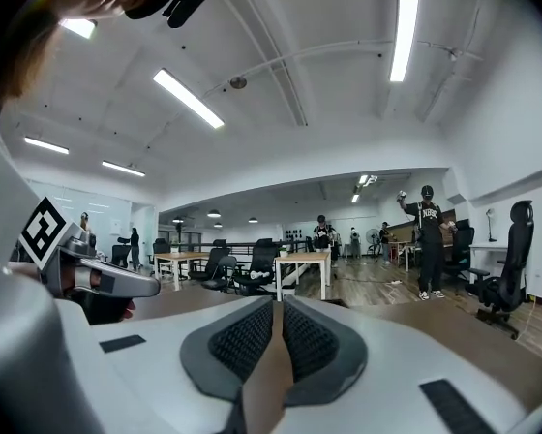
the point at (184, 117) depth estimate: 2.61 m
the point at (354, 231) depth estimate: 5.03 m
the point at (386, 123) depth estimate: 2.11 m
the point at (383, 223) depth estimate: 4.39 m
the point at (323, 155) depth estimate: 2.55 m
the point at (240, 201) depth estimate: 5.15 m
